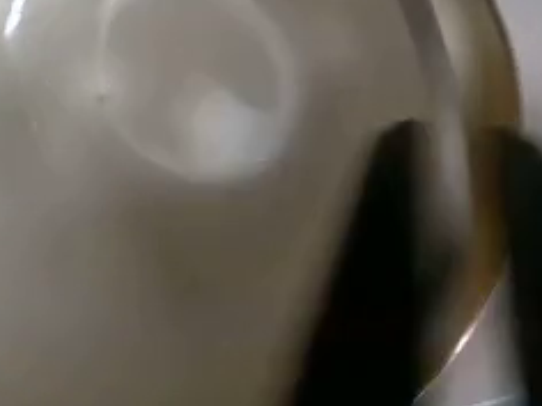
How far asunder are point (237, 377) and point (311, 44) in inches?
2.94

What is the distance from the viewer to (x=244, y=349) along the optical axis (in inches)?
6.80

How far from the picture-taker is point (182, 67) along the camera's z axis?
18.0 centimetres

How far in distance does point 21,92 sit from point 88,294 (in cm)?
5.0

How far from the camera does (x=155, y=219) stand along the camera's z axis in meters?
0.190

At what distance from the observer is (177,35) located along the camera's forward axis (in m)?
0.179

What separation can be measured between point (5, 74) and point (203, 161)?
0.164ft

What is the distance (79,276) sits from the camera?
7.44 inches

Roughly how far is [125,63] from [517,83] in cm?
9.3

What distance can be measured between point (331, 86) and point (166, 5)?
44 millimetres

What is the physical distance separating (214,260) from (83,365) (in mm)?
37

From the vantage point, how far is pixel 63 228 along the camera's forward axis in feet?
0.627

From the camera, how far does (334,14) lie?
160 millimetres

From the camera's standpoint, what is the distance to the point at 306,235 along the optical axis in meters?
0.172

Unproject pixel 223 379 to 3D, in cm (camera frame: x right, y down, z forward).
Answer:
(-1.0, 3.8, 17.1)

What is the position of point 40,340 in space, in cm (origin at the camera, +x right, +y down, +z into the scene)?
(-5.1, 3.1, 18.2)

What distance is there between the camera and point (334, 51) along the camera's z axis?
162 mm

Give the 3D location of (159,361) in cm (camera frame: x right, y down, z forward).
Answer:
(-2.4, 3.6, 17.9)
